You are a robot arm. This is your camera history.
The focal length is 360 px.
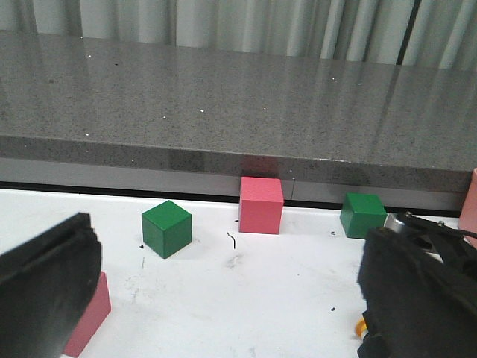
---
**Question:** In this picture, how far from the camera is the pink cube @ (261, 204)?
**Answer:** Close to 50.7 cm.

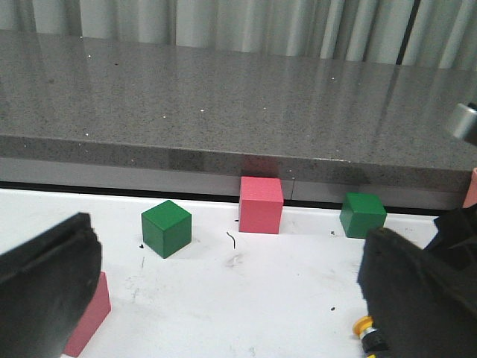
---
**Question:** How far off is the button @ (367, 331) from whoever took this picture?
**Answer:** The depth is 38.5 cm.

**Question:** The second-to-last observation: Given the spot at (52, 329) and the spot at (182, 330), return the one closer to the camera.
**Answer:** Going with the spot at (52, 329).

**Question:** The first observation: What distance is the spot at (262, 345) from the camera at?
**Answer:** It's about 38.7 cm away.

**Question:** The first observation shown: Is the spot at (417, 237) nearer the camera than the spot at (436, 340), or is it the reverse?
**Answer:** the spot at (436, 340)

